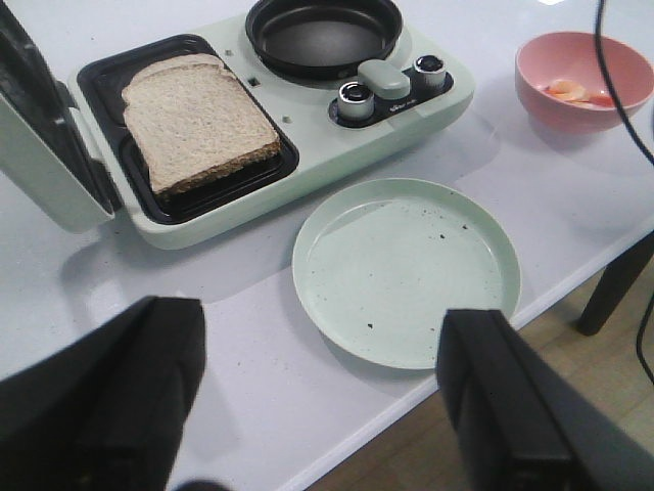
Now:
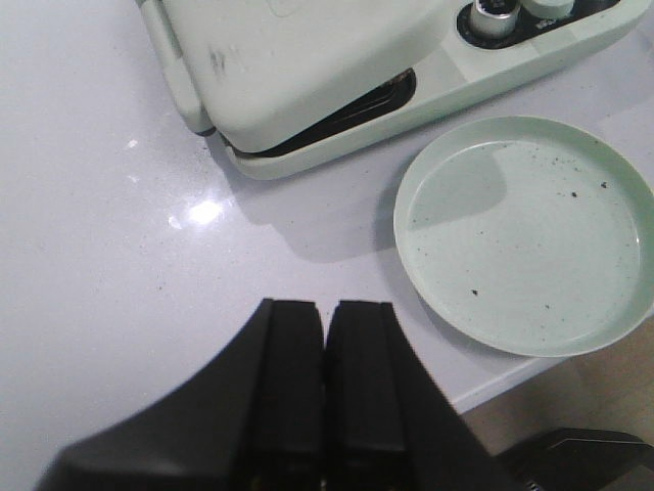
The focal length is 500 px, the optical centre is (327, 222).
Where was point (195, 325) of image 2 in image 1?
hidden
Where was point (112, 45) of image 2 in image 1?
hidden
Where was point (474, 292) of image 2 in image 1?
[369, 325]
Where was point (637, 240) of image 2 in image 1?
[497, 267]
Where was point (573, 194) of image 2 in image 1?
[441, 236]
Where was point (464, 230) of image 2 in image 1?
[356, 275]
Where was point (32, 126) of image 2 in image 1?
out of view
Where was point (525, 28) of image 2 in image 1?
[381, 110]
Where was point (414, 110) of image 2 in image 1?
[300, 178]
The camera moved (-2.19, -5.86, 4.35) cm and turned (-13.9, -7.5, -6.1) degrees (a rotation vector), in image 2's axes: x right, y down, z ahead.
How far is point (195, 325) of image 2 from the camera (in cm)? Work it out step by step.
Match in image 1: hidden, so can't triangulate
Estimated depth: about 36.2 cm
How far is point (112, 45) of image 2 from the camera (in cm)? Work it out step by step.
Match in image 1: hidden, so can't triangulate
Estimated depth: about 48.0 cm
